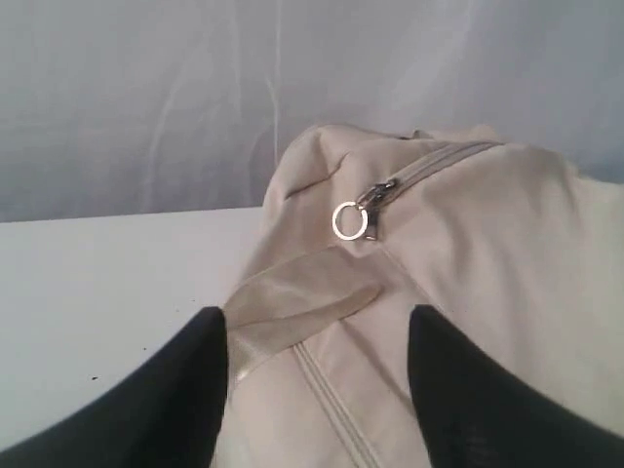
(1) Identify whichever of point (348, 330) and point (201, 41) lies farther from the camera.
Solution: point (201, 41)
(2) Point (348, 330) is how far from point (412, 100)?
Solution: 0.34 metres
(3) Figure out whether point (577, 189) or point (412, 100) is nearer the camera.
Solution: point (577, 189)
(4) Which is farther out, point (271, 372) or point (442, 225)?
Solution: point (442, 225)
